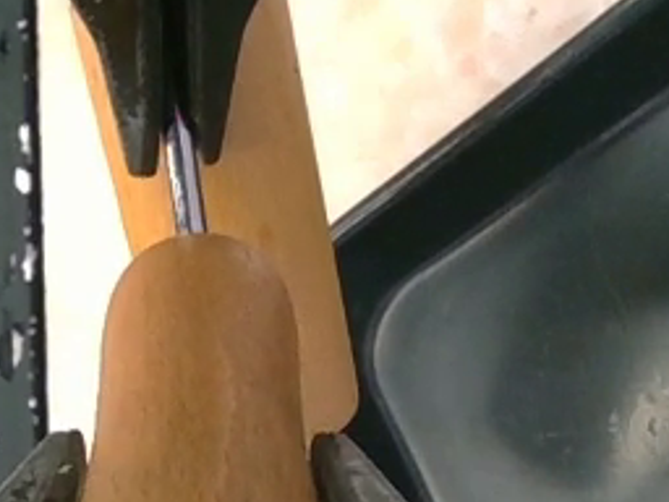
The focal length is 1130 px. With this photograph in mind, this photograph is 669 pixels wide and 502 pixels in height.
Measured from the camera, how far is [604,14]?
276 mm

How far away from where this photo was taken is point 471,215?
0.307 meters

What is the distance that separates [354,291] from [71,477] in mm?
201

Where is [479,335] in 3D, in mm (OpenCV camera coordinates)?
(38, 23, 303)

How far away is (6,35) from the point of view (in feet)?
1.432

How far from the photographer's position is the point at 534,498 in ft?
0.940

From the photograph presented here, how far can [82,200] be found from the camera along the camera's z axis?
39.8 centimetres

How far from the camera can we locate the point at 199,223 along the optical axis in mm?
173

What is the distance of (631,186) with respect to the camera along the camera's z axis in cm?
28.9

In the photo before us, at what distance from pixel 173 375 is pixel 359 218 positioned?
7.26 inches

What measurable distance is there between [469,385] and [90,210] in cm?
16.1

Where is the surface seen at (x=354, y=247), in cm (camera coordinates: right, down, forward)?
(0.5, -0.1, 31.1)

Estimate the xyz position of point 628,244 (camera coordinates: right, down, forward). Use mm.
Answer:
(72, -1, 286)

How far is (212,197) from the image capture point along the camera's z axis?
17.8cm

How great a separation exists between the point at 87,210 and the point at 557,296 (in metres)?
0.179

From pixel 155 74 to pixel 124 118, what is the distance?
11mm

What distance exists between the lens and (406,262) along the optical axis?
12.43 inches
